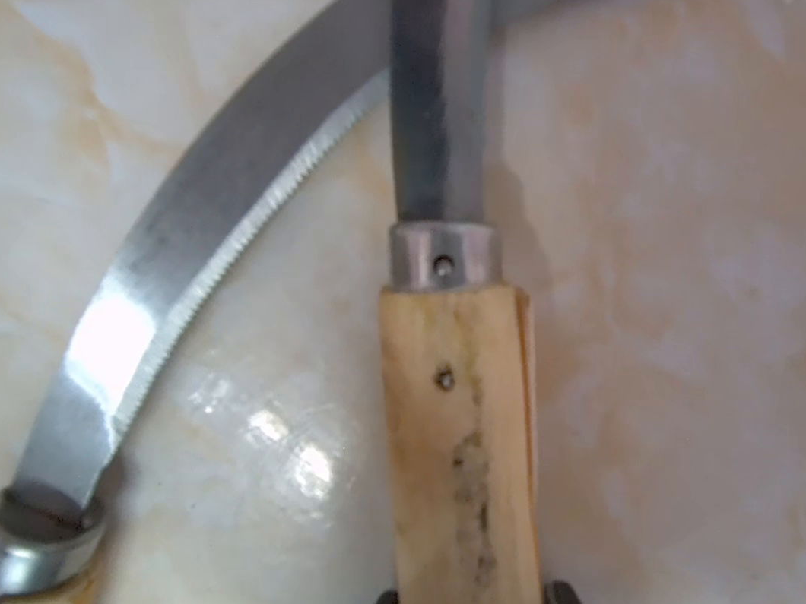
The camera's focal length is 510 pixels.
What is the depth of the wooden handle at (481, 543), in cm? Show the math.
Physical span ≈ 2.1 cm
Edge pixels: (396, 548), (536, 541)
Span in the image = sqrt((536 - 396)^2 + (548 - 541)^2) = 140 px
Depth = focal length * physical span / span in the image = 510 * 2.1 / 140 = 7.7 cm
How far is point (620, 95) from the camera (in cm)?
8.2
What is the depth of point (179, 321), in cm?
8.3
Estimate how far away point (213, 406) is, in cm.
8.8
